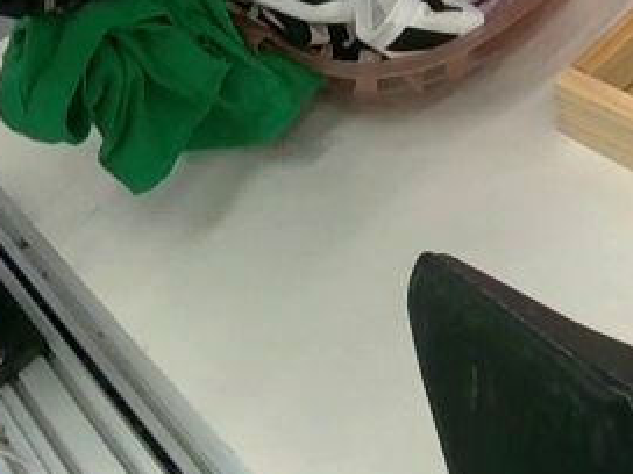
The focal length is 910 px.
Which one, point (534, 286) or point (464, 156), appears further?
point (464, 156)

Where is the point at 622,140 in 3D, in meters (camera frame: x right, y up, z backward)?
(0.189, 0.062, -0.605)

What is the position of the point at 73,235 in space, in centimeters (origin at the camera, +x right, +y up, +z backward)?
(-19.2, 0.0, -70.9)

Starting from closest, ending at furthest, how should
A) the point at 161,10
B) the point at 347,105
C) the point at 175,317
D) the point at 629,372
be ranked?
the point at 629,372, the point at 161,10, the point at 175,317, the point at 347,105

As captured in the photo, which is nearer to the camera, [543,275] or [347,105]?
[543,275]

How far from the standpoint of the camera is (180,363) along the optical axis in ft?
2.024

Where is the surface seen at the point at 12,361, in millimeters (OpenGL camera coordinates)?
(-218, -91, -642)

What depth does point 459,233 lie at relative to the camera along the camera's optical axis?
62.4 centimetres

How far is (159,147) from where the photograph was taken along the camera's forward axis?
1.941 ft

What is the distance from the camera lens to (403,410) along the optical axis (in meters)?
0.562

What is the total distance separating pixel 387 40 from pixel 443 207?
4.84 inches

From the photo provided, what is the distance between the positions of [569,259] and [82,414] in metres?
0.329

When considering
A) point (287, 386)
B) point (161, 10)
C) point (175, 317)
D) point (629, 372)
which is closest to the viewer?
point (629, 372)

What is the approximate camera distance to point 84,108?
1.777ft

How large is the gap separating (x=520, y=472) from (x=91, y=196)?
2.133 ft

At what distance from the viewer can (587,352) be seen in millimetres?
105

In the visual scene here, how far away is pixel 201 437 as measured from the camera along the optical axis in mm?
583

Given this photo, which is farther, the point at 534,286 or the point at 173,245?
the point at 173,245

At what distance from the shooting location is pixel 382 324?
598 millimetres

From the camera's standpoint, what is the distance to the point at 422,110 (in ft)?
2.271

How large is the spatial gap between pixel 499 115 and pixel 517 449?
580mm

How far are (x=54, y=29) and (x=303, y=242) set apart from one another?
0.234 meters

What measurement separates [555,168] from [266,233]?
19.9cm
